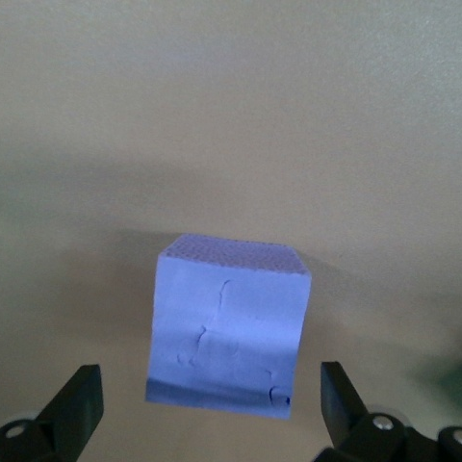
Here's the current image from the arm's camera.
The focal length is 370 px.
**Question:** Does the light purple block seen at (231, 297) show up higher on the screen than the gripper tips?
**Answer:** Yes

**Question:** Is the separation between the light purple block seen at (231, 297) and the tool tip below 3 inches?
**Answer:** Yes

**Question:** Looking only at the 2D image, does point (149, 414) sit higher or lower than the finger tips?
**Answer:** Lower

